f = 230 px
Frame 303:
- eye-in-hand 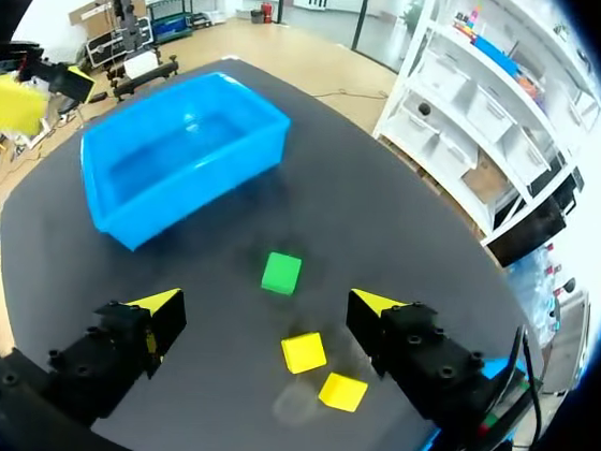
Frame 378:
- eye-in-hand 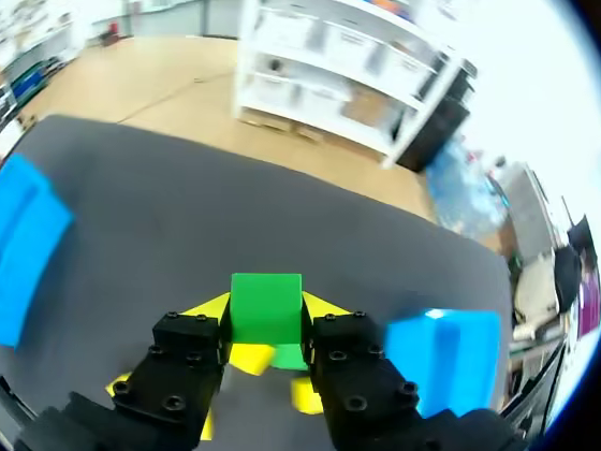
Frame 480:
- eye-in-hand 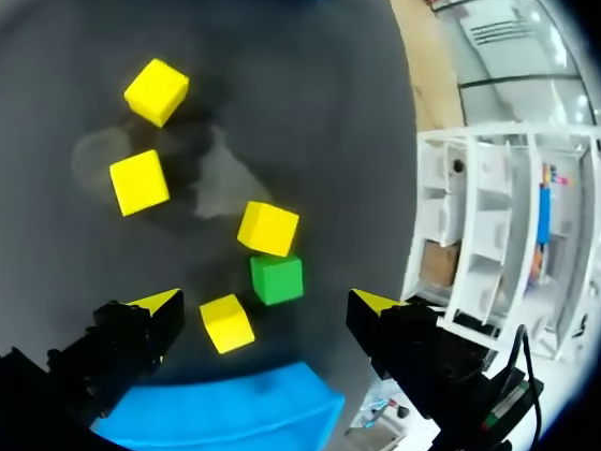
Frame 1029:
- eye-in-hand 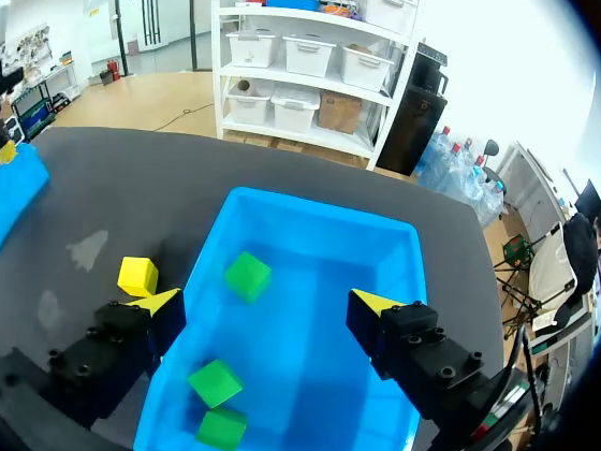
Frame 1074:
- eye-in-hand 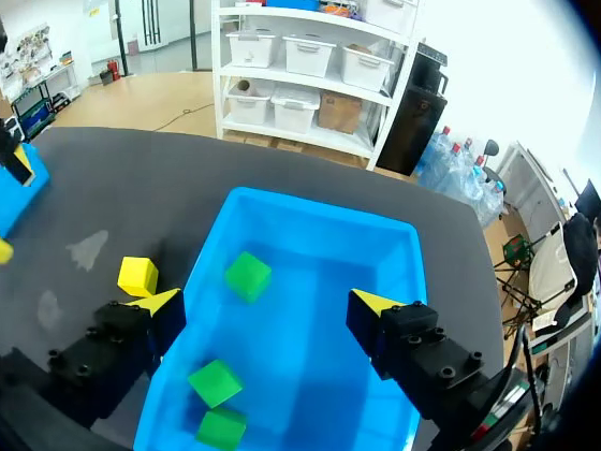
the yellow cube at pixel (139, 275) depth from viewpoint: 16.2 cm.
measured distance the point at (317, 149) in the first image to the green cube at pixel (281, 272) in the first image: 18.9 cm.
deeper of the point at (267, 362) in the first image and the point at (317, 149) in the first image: The point at (317, 149) in the first image.
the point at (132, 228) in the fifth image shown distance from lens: 21.8 cm.
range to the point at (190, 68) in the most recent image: 241.8 cm.
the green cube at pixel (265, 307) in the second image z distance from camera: 10.1 cm.
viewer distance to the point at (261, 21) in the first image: 245.5 cm.
